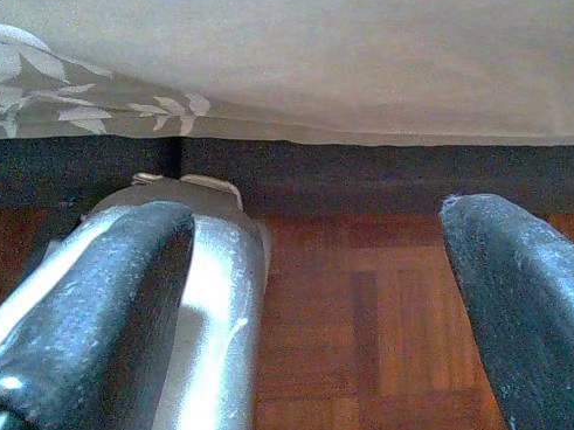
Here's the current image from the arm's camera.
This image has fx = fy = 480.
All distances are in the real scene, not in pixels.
Between the spot at [354, 5] and the spot at [409, 123], the distance is nine centimetres.
When the spot at [409, 123] and the spot at [161, 311] are compared by camera distance, the farther is the spot at [409, 123].
The camera sees the spot at [258, 20] at a depth of sixteen centimetres.
The depth of the spot at [354, 5] is fifteen centimetres.
The picture puts the spot at [151, 104] at a depth of twenty-three centimetres.
In this image, the depth of the spot at [392, 116] is roughly twenty-two centimetres.
The distance between the lens and the spot at [500, 117] is twenty-three centimetres.
